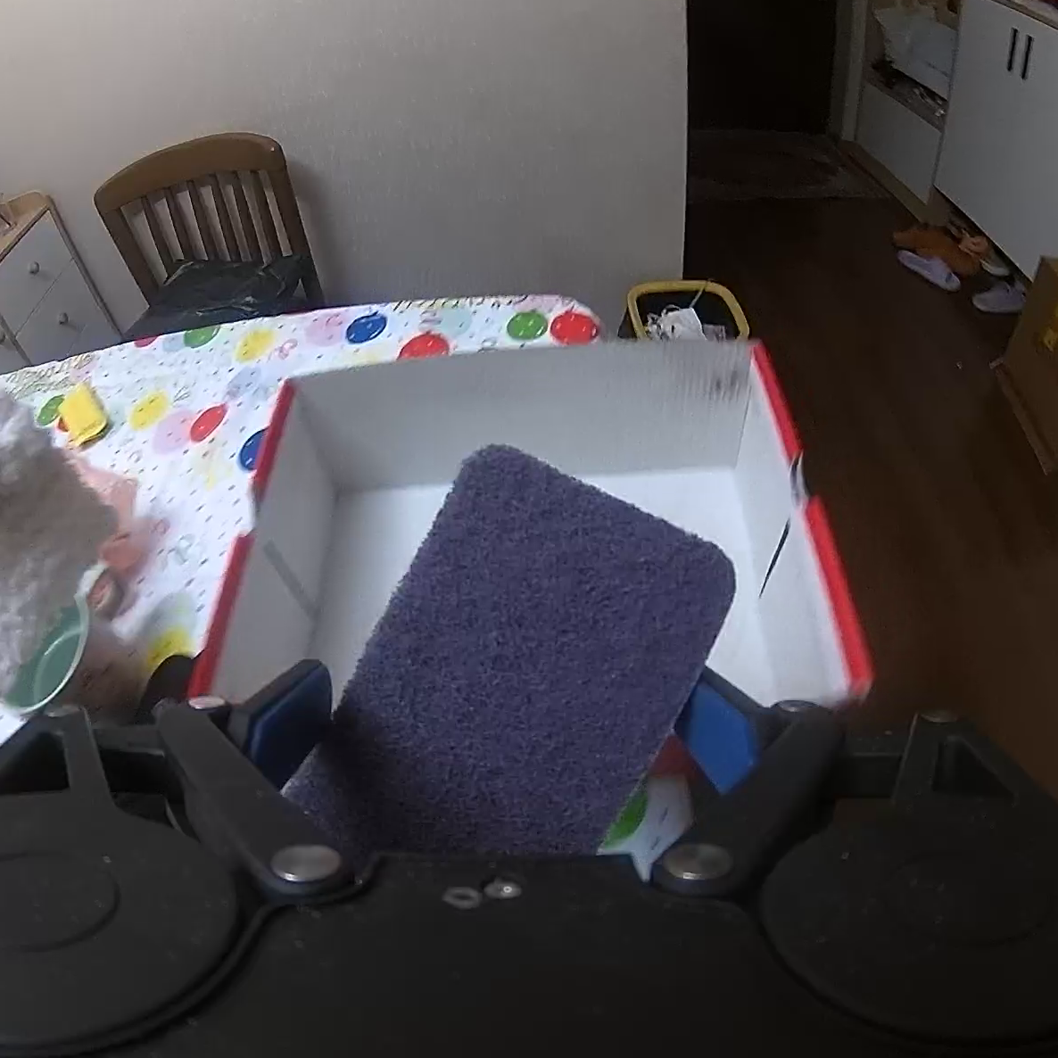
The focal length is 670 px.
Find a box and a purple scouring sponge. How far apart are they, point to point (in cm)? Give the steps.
Box: at (680, 429), depth ~ 40.9 cm
Purple scouring sponge: at (531, 663), depth ~ 13.1 cm
Gap in the image plane ~ 13.6 cm
Depth gap = 40.9 - 13.1 = 27.8 cm
Total distance = sqrt(gap in the image plane**2 + depth gap**2) = sqrt(13.6**2 + 27.8**2) = 30.9 cm
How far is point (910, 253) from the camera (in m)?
1.805
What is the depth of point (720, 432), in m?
0.407
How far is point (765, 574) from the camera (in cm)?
36.0
